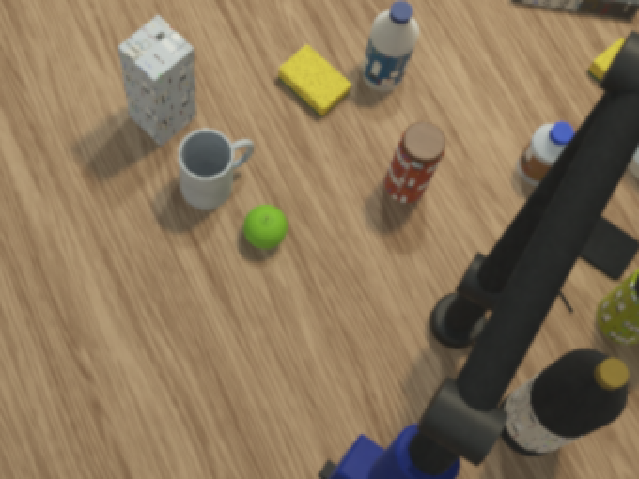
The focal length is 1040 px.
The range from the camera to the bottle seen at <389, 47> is 1.4 m.
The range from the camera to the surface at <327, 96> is 1.5 m.
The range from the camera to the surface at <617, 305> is 1.4 m.
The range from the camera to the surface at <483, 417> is 0.9 m.
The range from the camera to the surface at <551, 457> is 1.4 m.
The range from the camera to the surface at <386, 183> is 1.5 m.
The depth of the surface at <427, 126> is 1.4 m.
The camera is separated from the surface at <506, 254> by 1.1 m.
